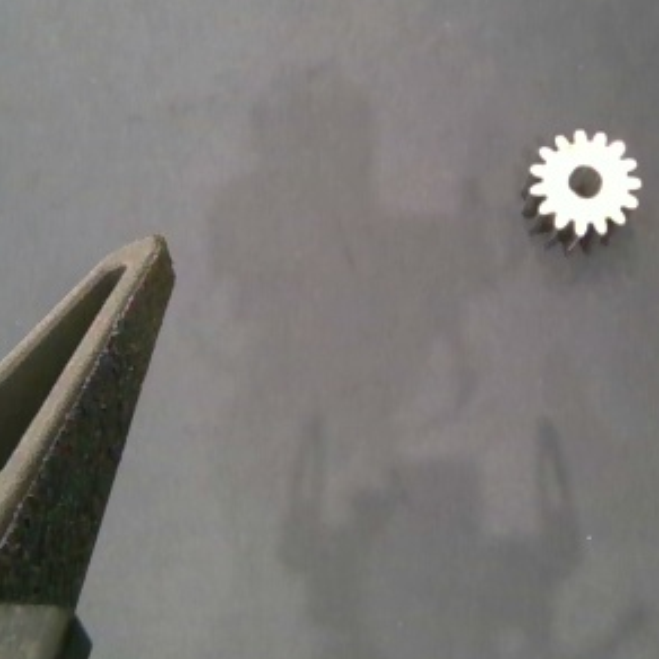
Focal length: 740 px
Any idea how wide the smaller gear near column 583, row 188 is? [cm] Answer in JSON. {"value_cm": 4.5}
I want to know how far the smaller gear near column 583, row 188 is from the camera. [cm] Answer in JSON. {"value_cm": 34.9}
